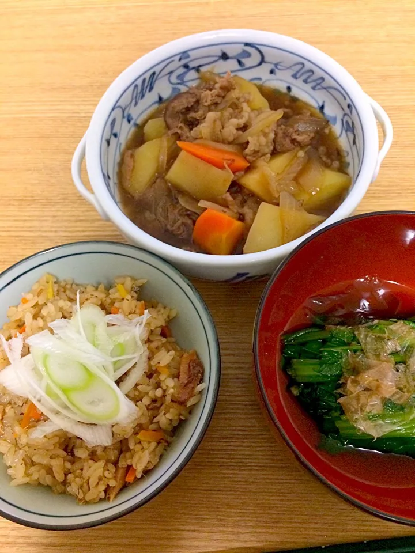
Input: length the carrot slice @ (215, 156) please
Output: 1.6 inches
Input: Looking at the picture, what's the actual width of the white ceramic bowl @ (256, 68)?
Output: 6.7 inches
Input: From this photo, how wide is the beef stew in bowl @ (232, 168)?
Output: 5.0 inches
